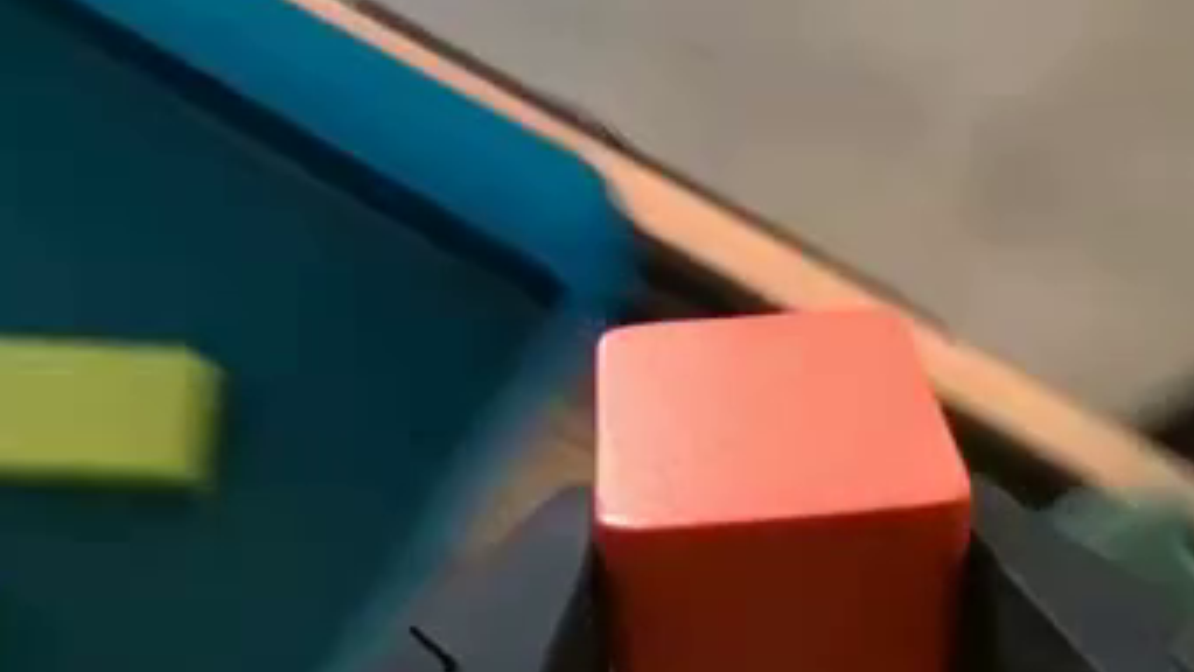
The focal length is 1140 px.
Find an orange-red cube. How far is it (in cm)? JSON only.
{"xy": [772, 547], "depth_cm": 8.7}
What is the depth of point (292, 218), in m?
0.297
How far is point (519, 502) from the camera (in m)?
0.275
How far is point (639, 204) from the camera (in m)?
0.304
